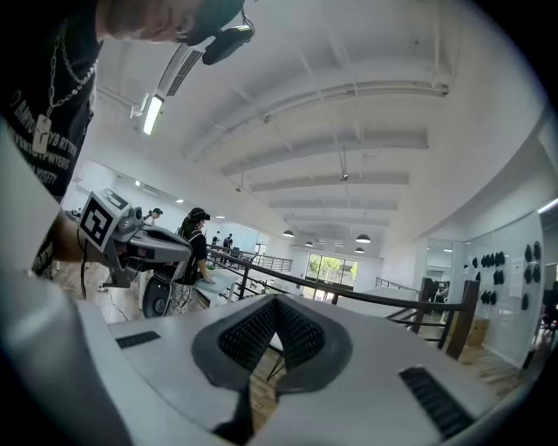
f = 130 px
How far is the point at 296,145 from me, looking through this camera? -> Around 2.73 m.
How far does the camera sit from the point at 389,210? -> It's roughly 3.90 m from the lens.
I want to know how far the point at 246,204 is from the camera. -> It's about 5.44 m away.
How far back from the lens is the point at 381,200? -> 3.97 m.
Distance from camera: which is greater, the point at 351,195 or the point at 311,138? -> My answer is the point at 351,195.
What distance is the point at 274,182 from the camera at? -> About 4.74 m.
